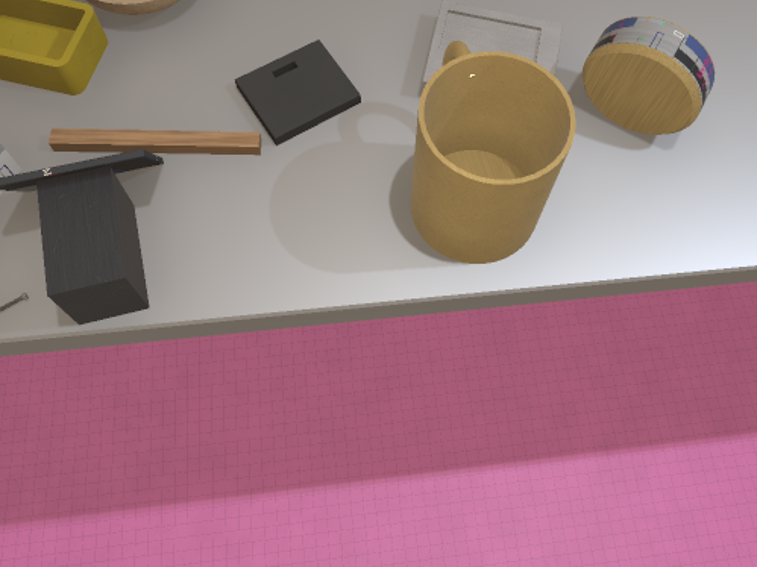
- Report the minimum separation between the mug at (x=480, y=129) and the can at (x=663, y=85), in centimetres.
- roughly 7 cm
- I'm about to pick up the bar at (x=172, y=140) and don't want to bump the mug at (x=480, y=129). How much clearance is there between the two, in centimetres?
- roughly 11 cm
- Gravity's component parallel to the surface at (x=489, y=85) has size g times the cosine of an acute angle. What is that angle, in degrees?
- roughly 0°
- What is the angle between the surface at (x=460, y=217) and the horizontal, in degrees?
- roughly 90°
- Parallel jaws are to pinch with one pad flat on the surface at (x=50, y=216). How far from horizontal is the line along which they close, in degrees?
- roughly 90°
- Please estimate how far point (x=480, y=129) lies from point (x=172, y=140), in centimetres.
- roughly 21 cm
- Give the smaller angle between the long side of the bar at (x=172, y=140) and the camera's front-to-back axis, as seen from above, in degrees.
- roughly 90°
